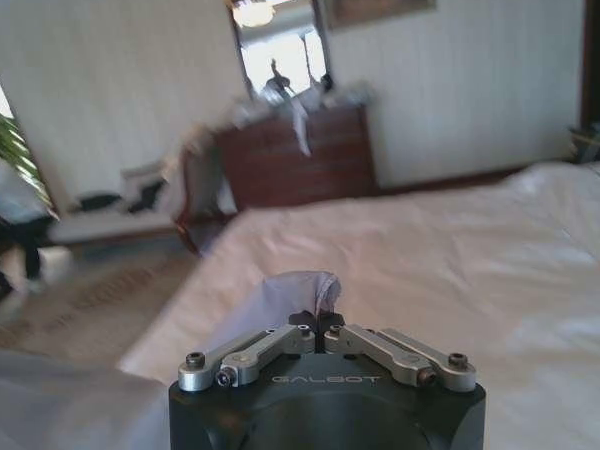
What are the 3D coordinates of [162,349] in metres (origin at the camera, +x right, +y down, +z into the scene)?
(-0.309, 0.280, 0.866)

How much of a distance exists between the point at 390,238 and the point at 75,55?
357.9cm

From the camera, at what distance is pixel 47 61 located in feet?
11.546

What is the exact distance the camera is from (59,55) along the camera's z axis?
137.07 inches

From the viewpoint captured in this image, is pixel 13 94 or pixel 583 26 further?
pixel 13 94

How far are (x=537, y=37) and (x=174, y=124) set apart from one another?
9.856 feet

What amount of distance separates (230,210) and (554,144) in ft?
9.284

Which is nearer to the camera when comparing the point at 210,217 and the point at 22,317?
the point at 22,317

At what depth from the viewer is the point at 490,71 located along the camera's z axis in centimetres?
303.0

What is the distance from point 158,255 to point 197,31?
1898 millimetres

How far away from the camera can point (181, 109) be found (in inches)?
137.67

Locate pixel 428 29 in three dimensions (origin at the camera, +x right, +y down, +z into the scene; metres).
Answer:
(0.975, -1.487, 2.986)

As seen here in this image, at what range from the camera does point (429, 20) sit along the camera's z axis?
296.2 cm

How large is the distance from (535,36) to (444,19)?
67.0cm

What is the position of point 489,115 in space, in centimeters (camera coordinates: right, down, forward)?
(151.6, -87.7, 314.9)

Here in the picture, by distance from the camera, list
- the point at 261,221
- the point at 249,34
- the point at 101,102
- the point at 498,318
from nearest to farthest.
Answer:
the point at 498,318
the point at 261,221
the point at 249,34
the point at 101,102

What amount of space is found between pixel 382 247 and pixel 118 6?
334.3 centimetres

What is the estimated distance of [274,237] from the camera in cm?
139.3

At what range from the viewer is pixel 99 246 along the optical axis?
3.859 meters

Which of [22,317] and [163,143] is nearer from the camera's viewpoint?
[22,317]

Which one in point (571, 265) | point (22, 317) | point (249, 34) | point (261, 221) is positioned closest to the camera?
point (571, 265)

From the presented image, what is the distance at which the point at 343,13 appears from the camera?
301.4 centimetres

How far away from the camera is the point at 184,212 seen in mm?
3033
